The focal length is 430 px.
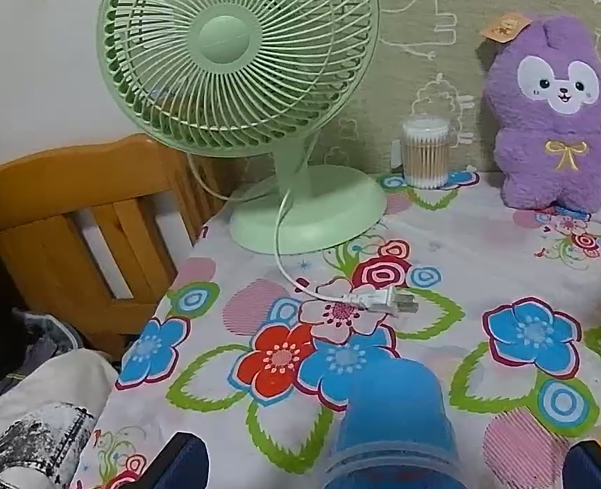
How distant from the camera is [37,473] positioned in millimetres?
350

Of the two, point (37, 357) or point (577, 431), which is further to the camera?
point (37, 357)

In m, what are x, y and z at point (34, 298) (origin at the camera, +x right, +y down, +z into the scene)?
(-0.564, 0.084, 0.765)

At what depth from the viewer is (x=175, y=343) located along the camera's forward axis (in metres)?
0.342

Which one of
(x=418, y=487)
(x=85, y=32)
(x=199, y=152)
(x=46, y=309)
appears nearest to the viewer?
(x=418, y=487)

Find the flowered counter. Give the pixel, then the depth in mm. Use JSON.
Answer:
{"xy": [518, 260], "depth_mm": 343}

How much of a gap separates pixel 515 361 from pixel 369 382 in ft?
0.386

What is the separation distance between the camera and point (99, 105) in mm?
547

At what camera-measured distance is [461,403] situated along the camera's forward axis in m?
0.238

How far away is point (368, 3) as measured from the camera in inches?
11.00

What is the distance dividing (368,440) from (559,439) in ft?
0.434

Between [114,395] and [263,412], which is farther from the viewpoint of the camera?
[114,395]

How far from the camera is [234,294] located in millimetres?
380

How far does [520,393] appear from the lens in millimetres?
232

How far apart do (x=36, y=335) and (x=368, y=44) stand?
2.669 ft

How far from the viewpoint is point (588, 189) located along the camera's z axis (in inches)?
14.61

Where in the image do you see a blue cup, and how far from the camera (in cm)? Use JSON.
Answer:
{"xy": [393, 456], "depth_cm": 14.9}

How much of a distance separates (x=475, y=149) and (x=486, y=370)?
1.077 feet

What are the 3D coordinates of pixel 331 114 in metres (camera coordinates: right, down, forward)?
(0.022, -0.107, 0.340)
